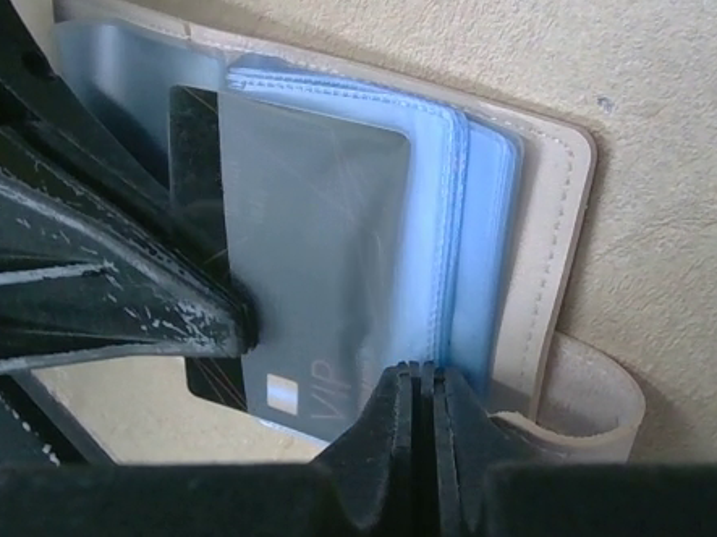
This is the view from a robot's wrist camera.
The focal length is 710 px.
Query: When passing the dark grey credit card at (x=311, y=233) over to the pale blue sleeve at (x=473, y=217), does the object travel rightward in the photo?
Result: Yes.
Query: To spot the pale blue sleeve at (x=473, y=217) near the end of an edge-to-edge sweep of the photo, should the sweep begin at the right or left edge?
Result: Left.
